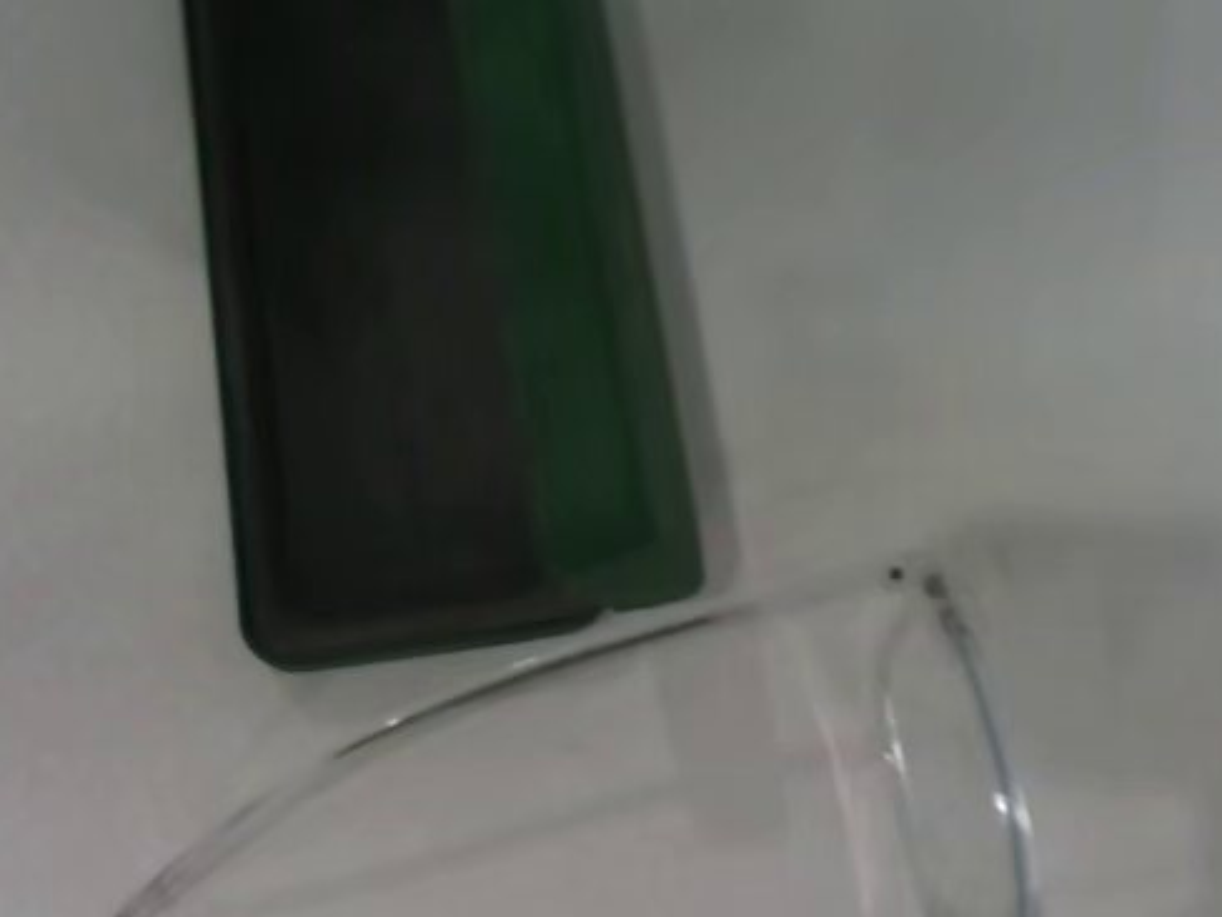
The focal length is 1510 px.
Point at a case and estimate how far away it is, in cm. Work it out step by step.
Location: (369, 274)
Edge pixels: (207, 259), (673, 191)
Size in pixels = sqrt((673 - 207)^2 + (259 - 191)^2) = 471 px
Actual size ≈ 9.5 cm
Distance from the camera = focal length * actual size / size in pixels = 1510 * 9.5 / 471 = 30.5 cm
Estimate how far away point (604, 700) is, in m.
0.291
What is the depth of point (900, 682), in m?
0.300
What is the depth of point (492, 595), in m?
0.286
